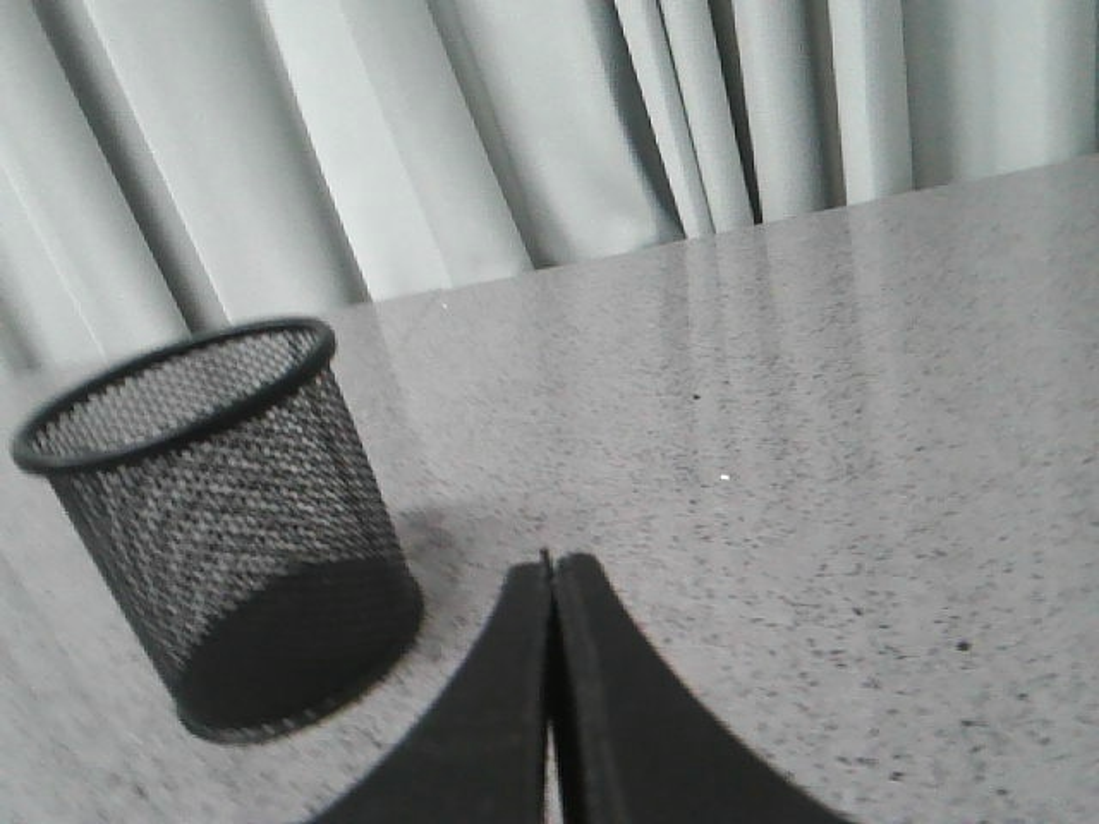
<question>Estimate depth: the bucket near (217, 517). (Unit: centimeters)</question>
<answer>It's 21.9 centimetres away.</answer>
<question>The bucket near (217, 517) — real length (centimeters)?</question>
<answer>I'd put the bucket near (217, 517) at 12.6 centimetres.</answer>
